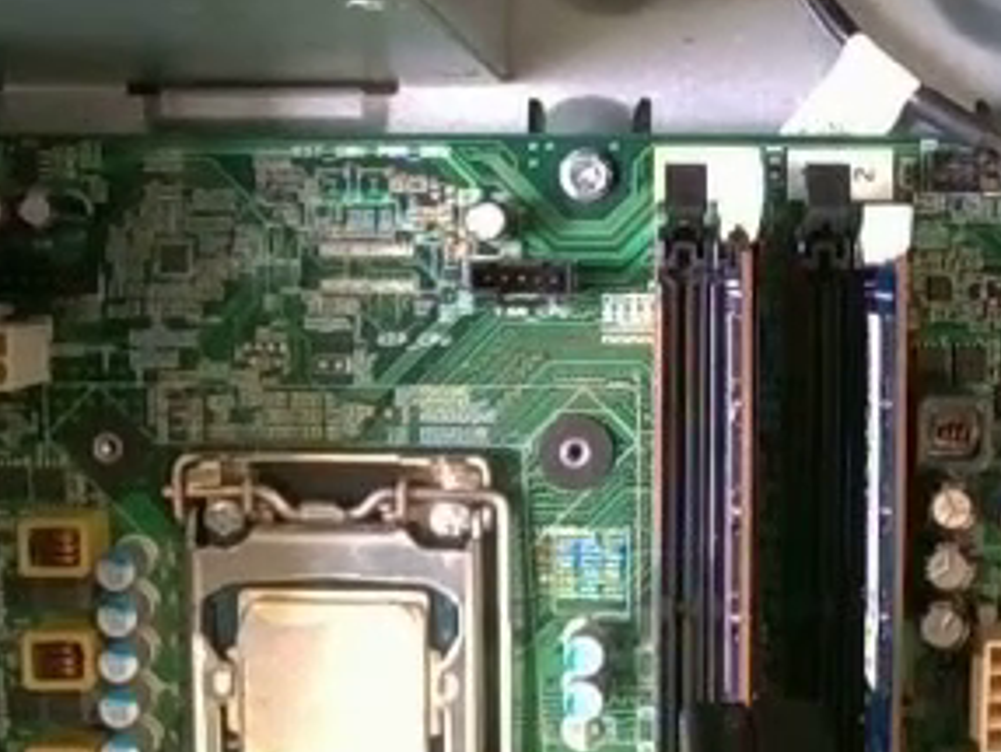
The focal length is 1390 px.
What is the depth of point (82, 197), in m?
0.22
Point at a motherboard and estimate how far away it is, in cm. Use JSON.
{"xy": [92, 543], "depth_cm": 21.6}
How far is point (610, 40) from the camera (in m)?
0.22
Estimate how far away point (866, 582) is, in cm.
19.7
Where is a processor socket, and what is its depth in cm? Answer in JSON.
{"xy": [348, 575], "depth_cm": 21.6}
